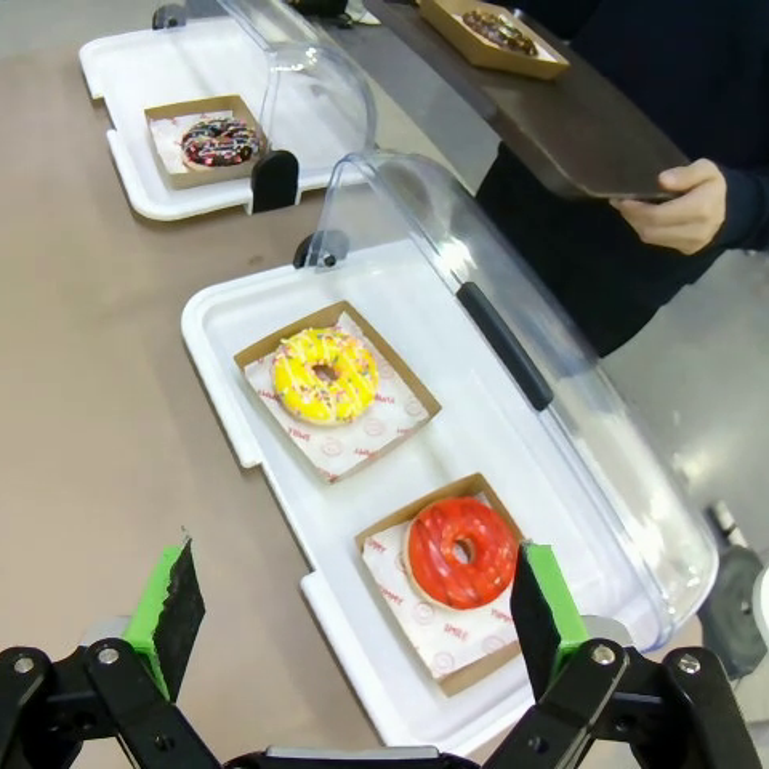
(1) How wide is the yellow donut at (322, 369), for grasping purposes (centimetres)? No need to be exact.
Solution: ~9 centimetres.
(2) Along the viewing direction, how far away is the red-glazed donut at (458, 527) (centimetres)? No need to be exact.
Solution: ~45 centimetres.
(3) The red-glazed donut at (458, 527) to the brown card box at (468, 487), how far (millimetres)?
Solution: ~42 millimetres.
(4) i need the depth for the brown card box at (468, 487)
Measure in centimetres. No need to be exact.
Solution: ~48 centimetres.
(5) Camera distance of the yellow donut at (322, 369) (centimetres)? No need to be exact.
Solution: ~51 centimetres.
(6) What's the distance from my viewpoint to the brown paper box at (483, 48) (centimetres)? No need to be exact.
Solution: ~49 centimetres.
